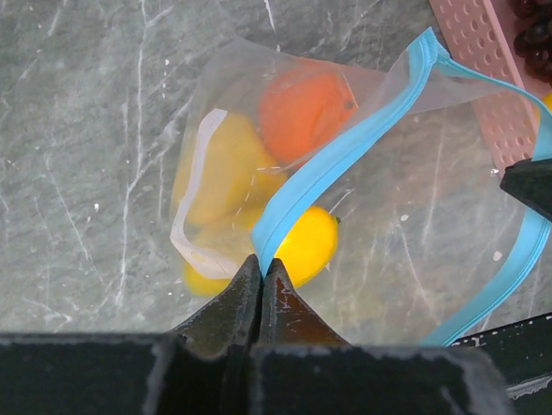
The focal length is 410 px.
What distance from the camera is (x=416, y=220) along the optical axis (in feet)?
1.286

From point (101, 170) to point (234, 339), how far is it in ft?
1.081

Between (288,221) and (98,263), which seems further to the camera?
(98,263)

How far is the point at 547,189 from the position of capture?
17.8cm

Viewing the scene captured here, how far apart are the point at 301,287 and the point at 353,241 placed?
67 millimetres

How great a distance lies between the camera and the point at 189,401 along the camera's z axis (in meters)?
0.043

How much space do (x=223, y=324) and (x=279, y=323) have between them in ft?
0.039

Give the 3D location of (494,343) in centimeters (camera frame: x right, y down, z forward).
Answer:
(22.4, 13.9, 40.4)

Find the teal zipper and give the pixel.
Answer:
(337, 153)

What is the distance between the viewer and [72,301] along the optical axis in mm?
368

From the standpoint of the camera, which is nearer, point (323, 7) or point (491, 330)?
point (323, 7)

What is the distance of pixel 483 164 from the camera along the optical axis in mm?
395

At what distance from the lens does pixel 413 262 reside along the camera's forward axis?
39.4 centimetres

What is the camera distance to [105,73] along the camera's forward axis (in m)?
0.362

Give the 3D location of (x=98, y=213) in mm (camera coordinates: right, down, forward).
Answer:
(-159, 6, 366)

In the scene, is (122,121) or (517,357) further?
(517,357)

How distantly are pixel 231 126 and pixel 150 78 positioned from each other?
8.7 centimetres

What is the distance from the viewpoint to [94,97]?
36.2cm
